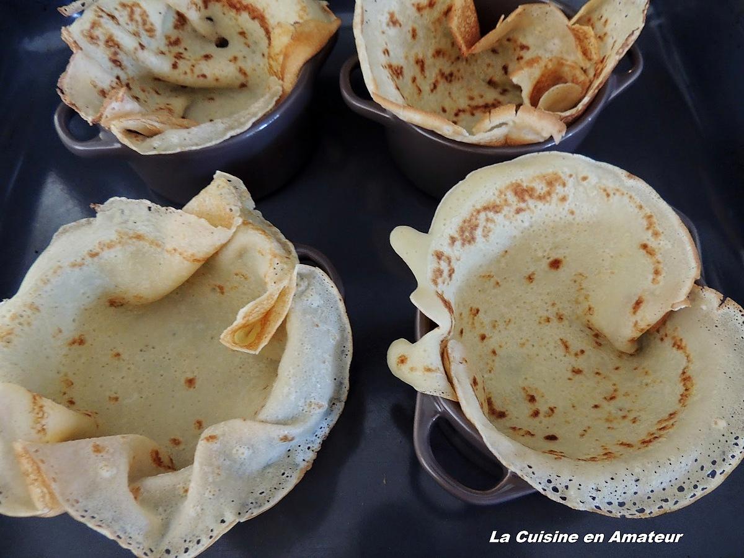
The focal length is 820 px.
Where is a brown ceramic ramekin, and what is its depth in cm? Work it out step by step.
Pixel: (469, 431)
Opposite edges: (431, 473), (683, 214)
Size in the image = sqrt((683 - 431)**2 + (473 - 214)**2) = 361 px
Physical size ~ 12.5 cm
Distance from the camera = focal length * physical size / size in the image = 820 * 12.5 / 361 = 28.4 cm
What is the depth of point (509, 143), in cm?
32.5
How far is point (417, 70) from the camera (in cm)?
36.4
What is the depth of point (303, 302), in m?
0.297
